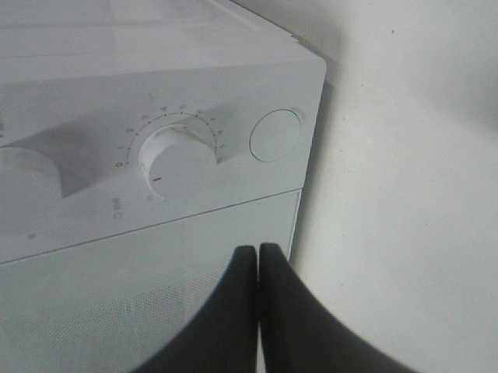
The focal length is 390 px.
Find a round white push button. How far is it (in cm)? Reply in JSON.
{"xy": [276, 134], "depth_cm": 22.9}
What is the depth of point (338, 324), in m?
0.079
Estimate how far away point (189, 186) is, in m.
0.204
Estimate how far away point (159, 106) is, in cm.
19.1
